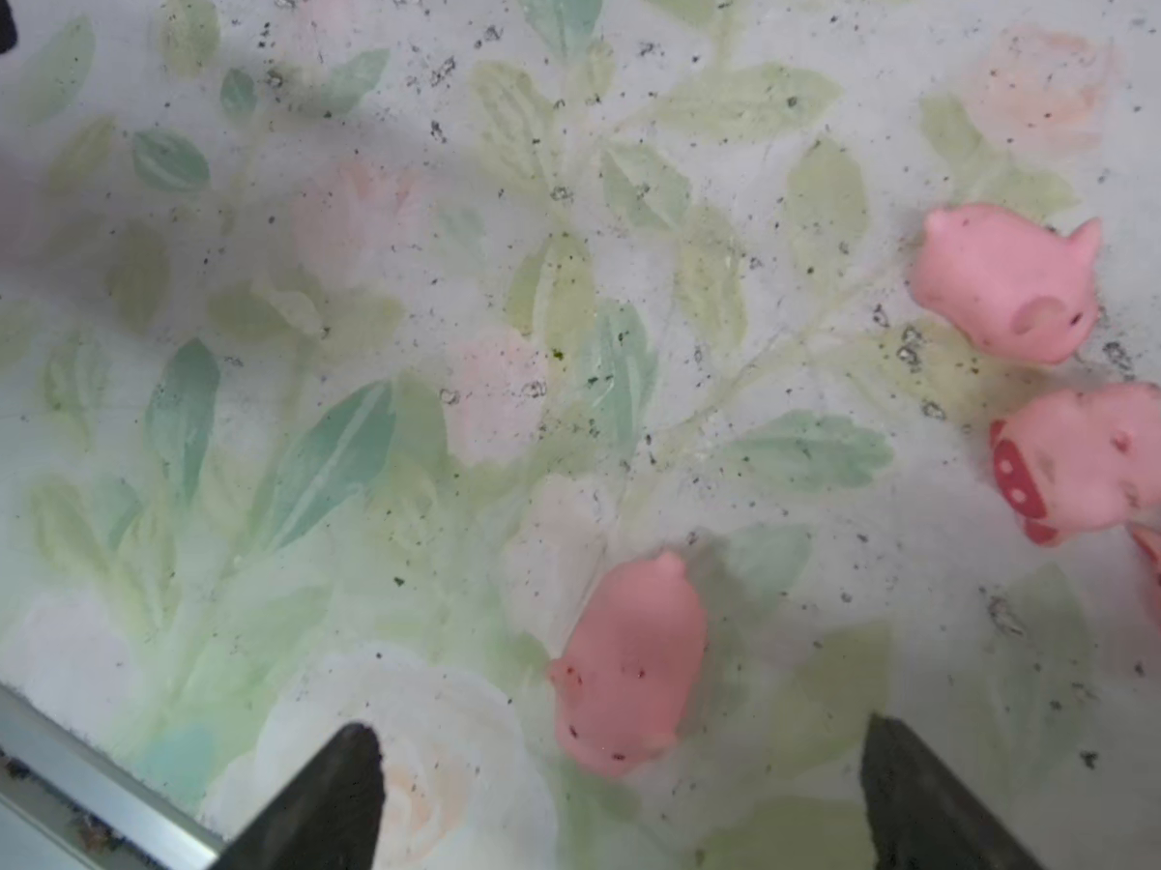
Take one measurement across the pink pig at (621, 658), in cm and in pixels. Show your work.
Real size ≈ 3.0 cm
Endpoints: (569, 641), (694, 682)
Size in the image = √((694 - 569)² + (682 - 641)²) = 132 px
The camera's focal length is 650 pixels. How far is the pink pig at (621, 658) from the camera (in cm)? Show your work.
Depth = focal length · real size / size in the image = 650 · 3.0 / 132 = 14.8 cm
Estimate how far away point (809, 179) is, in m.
0.20
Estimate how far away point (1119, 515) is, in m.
0.14
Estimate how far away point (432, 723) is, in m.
0.17
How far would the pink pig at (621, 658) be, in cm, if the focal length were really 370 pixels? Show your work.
Depth = focal length · real size / size in the image = 370 · 3.0 / 132 = 8.4 cm
